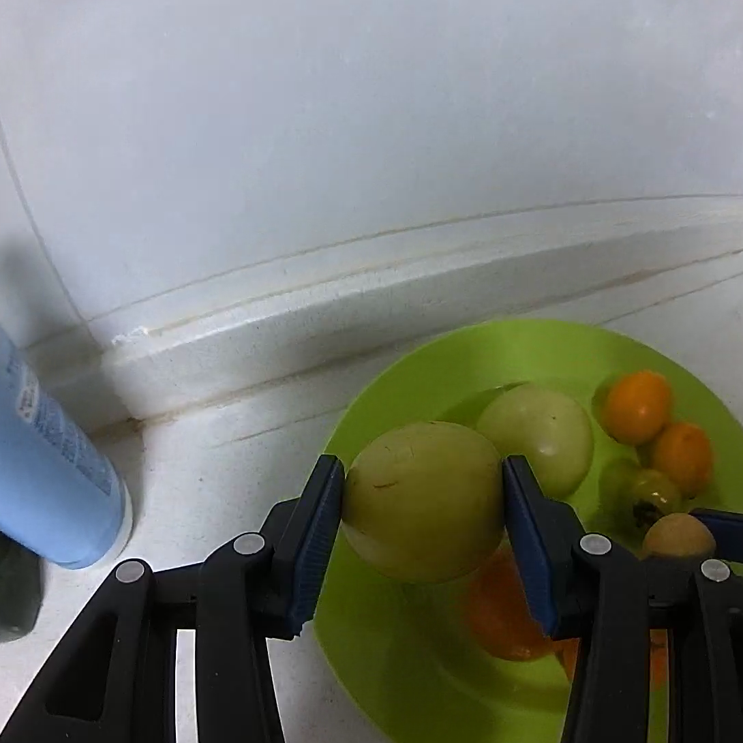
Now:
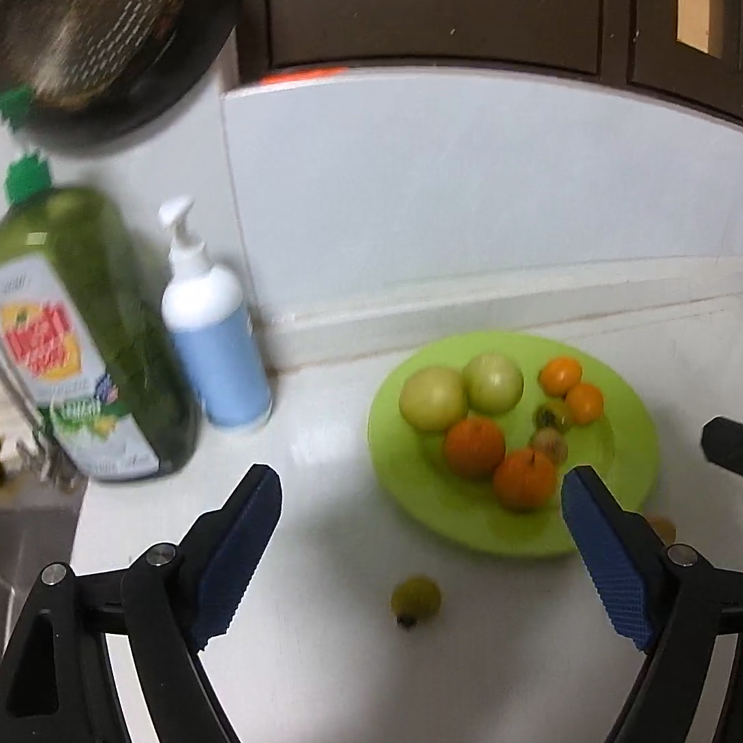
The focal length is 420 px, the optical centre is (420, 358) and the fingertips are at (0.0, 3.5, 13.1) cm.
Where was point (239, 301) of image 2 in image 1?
out of view
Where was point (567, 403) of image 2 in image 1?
[661, 462]
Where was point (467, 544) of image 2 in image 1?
out of view
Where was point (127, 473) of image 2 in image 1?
out of view
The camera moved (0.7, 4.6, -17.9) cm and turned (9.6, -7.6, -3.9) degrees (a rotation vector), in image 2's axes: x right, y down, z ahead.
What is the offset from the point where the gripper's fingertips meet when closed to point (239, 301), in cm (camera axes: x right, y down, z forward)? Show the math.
In image 1: out of view, so can't triangulate
Estimated depth: about 26.3 cm
Right of the camera: about -12.2 cm
Down from the camera: about -3.9 cm
Offset = (right, down, depth) - fingertips = (-12.2, -3.9, 26.3) - (0.0, 3.5, 13.1) = (-12.2, -7.4, 13.2) cm
Would closing now pinch that exact spot? no
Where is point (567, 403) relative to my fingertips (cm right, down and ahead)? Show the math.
In image 1: (661, 462)
Lens distortion: too large to triangulate
Estimated depth: about 31.3 cm
Right of the camera: about 11.5 cm
Down from the camera: about 3.5 cm
Offset = (right, down, depth) - fingertips = (11.5, 3.5, 31.3) - (0.0, 3.5, 13.1) = (11.5, 0.0, 18.2) cm
Would closing now pinch that exact spot? no
